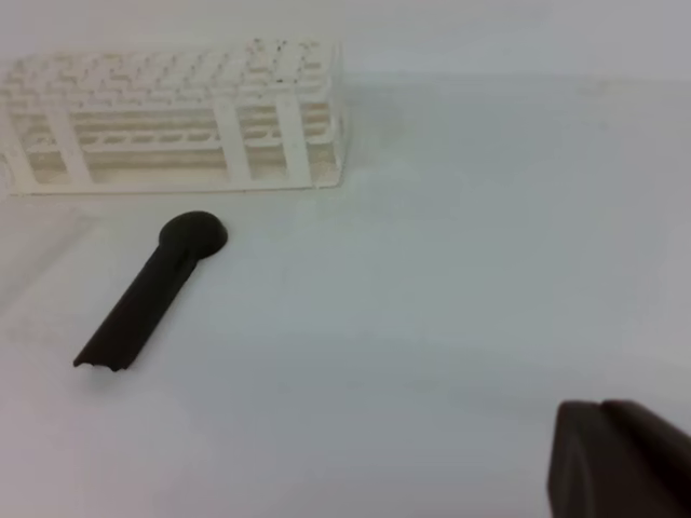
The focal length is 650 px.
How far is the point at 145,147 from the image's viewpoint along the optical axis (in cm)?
43.7

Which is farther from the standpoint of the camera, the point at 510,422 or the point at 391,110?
the point at 391,110

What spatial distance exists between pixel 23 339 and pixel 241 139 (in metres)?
0.17

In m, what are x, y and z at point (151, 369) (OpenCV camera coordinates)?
(-0.091, 0.045, 0.328)

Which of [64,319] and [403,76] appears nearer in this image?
[64,319]

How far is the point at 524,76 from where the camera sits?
0.55m

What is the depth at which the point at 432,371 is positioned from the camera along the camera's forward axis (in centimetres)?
31.4

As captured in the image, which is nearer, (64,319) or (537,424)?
(537,424)

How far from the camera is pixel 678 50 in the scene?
514mm

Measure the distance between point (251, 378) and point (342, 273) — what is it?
0.09 m

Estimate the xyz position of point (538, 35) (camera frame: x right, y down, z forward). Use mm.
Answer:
(165, -197, 535)

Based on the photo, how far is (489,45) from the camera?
0.55 metres

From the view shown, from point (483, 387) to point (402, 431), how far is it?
45 mm

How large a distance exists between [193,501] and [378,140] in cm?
30.2

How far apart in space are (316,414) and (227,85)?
9.26 inches

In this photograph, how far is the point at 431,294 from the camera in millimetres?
355

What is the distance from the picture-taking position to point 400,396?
30.4 centimetres

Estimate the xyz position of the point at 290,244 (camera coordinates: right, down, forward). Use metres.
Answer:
(-0.026, -0.021, 0.398)

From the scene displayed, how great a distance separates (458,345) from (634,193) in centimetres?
17.2

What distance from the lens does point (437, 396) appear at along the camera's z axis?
0.30 meters

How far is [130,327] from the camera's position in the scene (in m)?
0.34

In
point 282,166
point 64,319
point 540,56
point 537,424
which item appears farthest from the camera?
point 540,56

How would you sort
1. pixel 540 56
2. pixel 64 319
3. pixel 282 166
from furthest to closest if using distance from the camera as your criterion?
1. pixel 540 56
2. pixel 282 166
3. pixel 64 319
